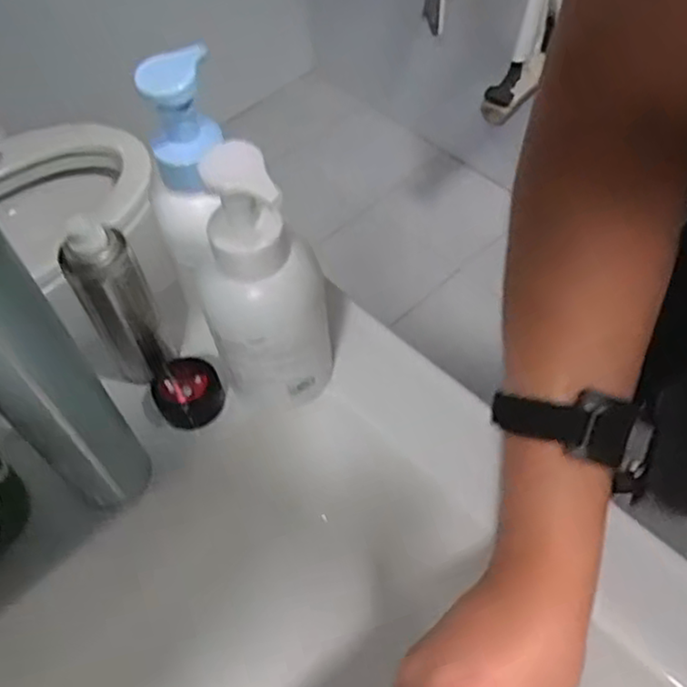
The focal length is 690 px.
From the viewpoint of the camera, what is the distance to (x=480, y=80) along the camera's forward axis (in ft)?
6.032

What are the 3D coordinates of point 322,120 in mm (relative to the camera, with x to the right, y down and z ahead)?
(-53, -571, 1850)

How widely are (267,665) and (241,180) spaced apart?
350 millimetres

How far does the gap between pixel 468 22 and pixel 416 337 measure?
741 millimetres

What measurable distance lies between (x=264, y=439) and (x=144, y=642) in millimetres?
164

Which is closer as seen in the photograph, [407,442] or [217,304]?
[217,304]

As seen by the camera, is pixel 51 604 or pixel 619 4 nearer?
pixel 619 4

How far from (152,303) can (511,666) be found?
33.2 centimetres

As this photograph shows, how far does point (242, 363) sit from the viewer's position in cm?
45.1

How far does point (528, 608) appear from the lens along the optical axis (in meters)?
0.332

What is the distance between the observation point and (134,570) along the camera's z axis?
18.59 inches

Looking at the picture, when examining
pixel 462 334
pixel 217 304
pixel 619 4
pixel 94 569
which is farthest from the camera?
pixel 462 334

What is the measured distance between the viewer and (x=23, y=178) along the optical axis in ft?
4.321

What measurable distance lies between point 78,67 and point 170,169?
3.950 feet

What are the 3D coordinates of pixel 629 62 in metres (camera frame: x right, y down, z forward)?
(0.132, -0.128, 0.326)

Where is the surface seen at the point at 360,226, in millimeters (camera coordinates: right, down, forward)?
(42, -274, 1679)

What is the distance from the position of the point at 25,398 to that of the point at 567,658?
0.310m

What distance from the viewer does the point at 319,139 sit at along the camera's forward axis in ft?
6.141

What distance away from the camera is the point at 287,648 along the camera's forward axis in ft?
1.650

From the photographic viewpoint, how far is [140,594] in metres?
0.473

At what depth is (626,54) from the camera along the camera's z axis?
1.070ft

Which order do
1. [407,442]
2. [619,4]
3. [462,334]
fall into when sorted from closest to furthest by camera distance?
[619,4], [407,442], [462,334]
